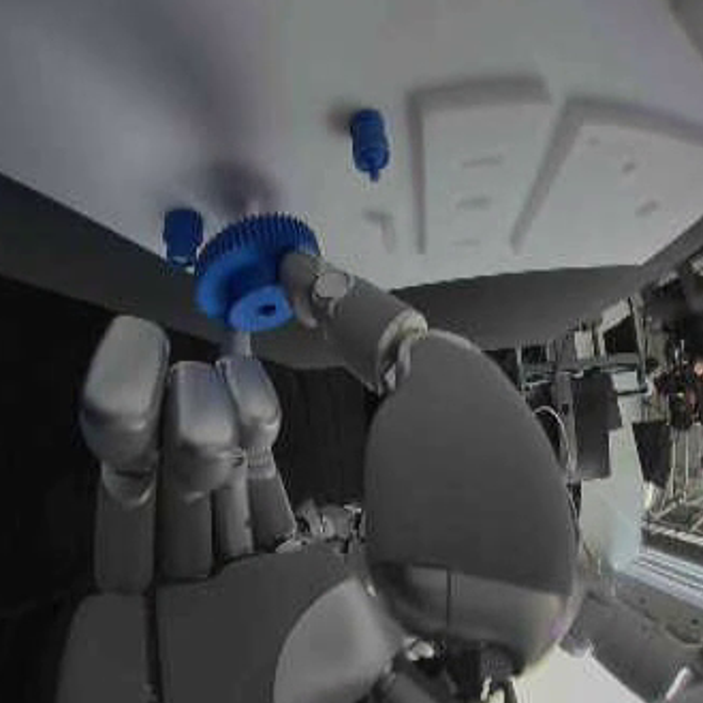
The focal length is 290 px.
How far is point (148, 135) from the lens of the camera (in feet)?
0.274

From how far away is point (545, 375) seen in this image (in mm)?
1179

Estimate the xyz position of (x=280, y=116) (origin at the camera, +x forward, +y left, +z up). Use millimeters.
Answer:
(94, 24, 72)

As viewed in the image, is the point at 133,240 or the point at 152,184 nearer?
the point at 152,184

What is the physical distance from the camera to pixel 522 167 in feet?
0.386

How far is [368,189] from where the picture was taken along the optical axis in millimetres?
140

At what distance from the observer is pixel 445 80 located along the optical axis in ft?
0.279

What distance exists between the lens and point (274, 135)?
0.336ft

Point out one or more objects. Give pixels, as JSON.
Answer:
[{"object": "gear", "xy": [253, 268]}]

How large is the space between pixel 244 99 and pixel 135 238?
109 mm

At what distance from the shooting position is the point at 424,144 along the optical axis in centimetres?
10.7

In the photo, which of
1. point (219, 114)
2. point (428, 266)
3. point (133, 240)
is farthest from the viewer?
point (428, 266)

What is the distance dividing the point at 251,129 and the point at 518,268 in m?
0.229

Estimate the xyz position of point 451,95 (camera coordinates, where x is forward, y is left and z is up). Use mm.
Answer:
(89, -39, 75)

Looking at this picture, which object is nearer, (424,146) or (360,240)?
(424,146)

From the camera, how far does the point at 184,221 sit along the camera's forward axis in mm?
127

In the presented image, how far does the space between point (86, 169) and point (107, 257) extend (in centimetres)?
9.2

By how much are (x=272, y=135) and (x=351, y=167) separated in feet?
0.128
